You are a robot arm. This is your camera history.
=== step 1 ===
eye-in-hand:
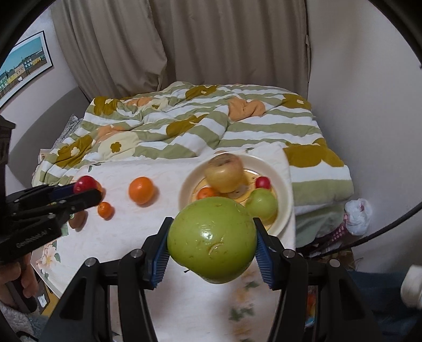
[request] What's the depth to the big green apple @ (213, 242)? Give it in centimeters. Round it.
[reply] 7 cm
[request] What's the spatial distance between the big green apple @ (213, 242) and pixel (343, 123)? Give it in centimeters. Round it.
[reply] 94 cm
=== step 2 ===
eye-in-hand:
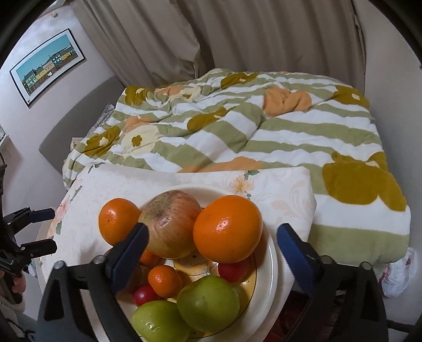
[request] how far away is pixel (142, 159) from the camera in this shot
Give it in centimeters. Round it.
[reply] 67 cm
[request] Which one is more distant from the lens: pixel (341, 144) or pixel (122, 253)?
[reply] pixel (341, 144)
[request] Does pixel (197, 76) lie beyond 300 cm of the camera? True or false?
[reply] false
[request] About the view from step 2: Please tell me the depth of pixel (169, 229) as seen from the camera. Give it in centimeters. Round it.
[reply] 13 cm
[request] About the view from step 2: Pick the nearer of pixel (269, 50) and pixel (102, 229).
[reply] pixel (102, 229)
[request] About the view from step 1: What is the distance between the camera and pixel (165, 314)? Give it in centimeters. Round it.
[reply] 18 cm
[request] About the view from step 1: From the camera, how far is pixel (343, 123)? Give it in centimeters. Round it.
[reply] 63 cm
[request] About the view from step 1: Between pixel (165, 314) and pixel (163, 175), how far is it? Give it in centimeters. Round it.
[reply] 29 cm
